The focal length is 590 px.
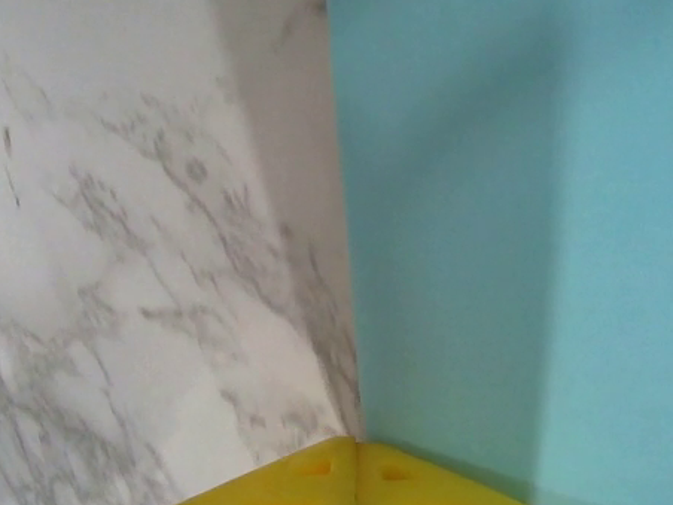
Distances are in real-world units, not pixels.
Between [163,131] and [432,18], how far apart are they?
0.059m

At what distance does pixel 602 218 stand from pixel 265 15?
0.054 m

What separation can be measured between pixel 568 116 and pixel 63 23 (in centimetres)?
10.6

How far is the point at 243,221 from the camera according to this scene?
99 mm

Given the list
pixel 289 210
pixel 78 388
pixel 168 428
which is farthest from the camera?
pixel 78 388

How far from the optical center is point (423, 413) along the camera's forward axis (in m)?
0.085

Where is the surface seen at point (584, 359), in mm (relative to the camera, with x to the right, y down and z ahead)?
(29, 13, 68)

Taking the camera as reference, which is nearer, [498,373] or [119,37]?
[498,373]

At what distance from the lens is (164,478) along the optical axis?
0.142 meters

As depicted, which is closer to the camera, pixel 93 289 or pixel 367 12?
pixel 367 12

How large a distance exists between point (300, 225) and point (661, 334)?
52 mm

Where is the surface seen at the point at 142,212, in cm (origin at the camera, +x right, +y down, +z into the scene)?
(-3.9, -0.8, 11.9)

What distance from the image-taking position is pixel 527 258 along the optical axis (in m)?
0.069

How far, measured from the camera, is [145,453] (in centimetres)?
14.6

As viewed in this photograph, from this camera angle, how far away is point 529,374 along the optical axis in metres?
0.073

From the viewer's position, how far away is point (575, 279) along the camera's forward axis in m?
0.066

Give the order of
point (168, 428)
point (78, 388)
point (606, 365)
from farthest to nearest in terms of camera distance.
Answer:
point (78, 388), point (168, 428), point (606, 365)

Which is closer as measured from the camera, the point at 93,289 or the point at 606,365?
the point at 606,365

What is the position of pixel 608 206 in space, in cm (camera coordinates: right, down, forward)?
(2.9, -0.5, 6.1)

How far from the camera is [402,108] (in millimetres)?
74

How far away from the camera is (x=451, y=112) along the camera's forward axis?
70mm

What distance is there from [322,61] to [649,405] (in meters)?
0.059
